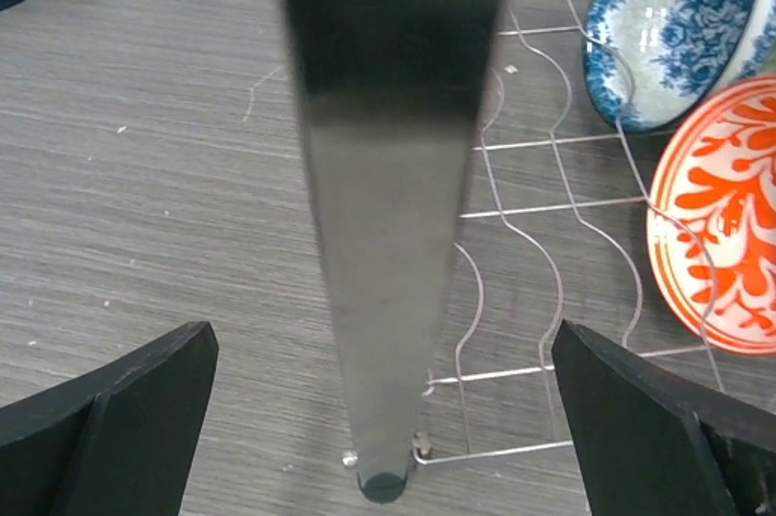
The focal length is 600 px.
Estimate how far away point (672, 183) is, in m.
0.293
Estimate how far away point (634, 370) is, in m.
0.108
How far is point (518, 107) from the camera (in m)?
0.387
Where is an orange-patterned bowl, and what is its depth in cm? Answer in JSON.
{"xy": [769, 175], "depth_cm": 27.6}
